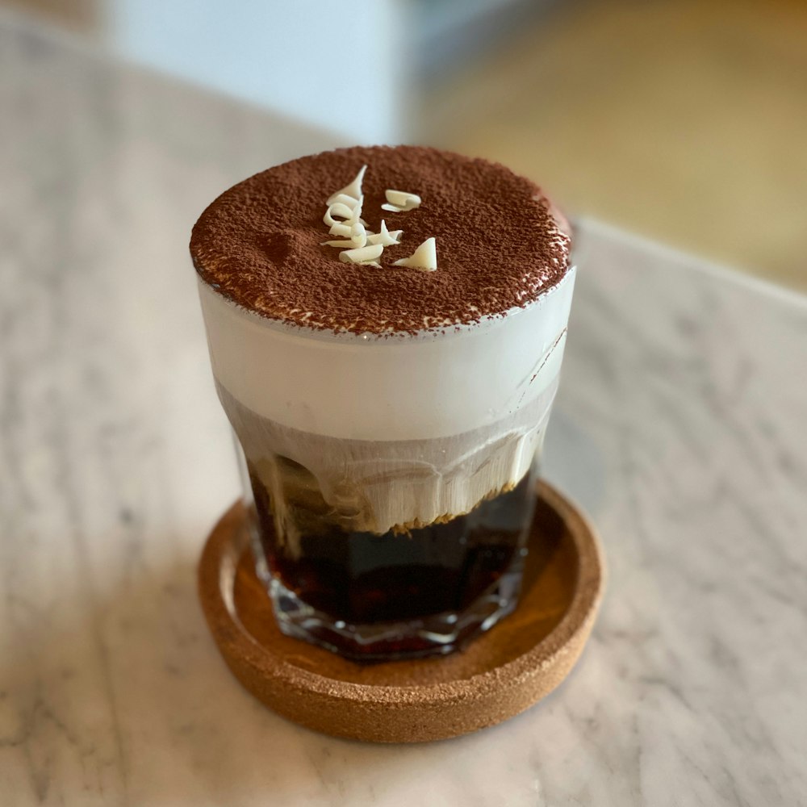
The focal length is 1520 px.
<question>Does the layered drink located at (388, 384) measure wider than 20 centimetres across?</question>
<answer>No</answer>
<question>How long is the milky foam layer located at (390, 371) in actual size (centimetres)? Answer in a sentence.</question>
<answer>At full length, the milky foam layer located at (390, 371) measures close to 7.6 centimetres.</answer>
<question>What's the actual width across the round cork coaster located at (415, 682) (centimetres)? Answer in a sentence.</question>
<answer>In reality, the round cork coaster located at (415, 682) is 9.4 centimetres wide.</answer>
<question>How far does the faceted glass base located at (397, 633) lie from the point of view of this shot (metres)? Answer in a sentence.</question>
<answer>Relative to the camera, the faceted glass base located at (397, 633) sits at a depth of 0.395 metres.</answer>
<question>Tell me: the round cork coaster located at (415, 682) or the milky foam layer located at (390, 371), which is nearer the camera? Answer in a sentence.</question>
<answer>Of the two, the round cork coaster located at (415, 682) and the milky foam layer located at (390, 371), the one nearest the camera is the milky foam layer.</answer>
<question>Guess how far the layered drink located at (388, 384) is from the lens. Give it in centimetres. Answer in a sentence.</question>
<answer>The layered drink located at (388, 384) appears at a camera distance of 33.4 centimetres.</answer>
